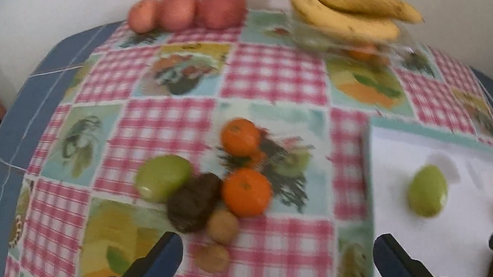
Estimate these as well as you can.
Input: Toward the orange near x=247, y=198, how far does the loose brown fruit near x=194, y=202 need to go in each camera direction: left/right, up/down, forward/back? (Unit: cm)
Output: right: 4.0; up: 0.4; forward: 0.4
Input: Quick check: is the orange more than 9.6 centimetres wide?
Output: No
